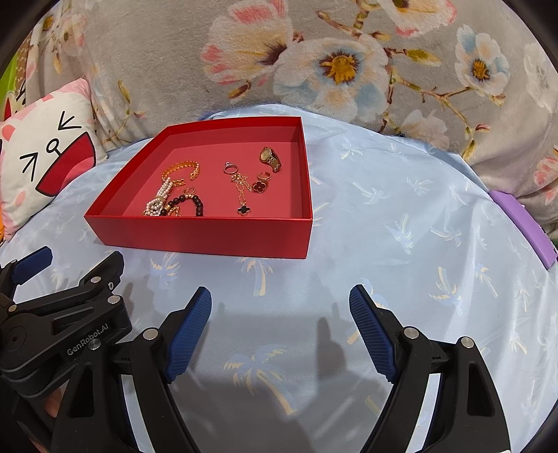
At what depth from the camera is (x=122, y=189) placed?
0.23 metres

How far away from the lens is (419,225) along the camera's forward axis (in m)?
0.22

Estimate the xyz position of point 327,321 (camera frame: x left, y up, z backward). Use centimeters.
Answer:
(-3.4, -6.4, -14.6)

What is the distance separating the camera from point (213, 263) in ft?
0.61

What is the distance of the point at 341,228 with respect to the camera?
0.720ft

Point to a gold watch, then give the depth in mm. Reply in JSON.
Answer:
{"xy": [270, 159], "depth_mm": 294}

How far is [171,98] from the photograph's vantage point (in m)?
0.36

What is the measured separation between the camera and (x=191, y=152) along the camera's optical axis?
336 mm

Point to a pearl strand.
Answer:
(159, 200)

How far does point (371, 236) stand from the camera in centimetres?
21.0

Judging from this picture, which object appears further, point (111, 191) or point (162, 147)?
point (162, 147)

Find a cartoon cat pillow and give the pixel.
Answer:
[42,149]

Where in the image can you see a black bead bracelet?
(191, 204)

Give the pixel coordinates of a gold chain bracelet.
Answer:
[181,168]

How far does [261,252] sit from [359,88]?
1.173 ft

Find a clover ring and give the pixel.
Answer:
(261, 185)

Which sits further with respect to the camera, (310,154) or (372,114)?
(372,114)

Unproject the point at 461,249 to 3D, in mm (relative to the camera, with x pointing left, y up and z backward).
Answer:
(-217, -19, -190)

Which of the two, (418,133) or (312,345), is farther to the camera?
(418,133)

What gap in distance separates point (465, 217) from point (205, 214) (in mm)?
360

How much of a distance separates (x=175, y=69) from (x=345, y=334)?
512 mm

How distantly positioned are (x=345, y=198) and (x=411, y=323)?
167 mm

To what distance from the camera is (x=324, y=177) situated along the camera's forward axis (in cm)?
28.7
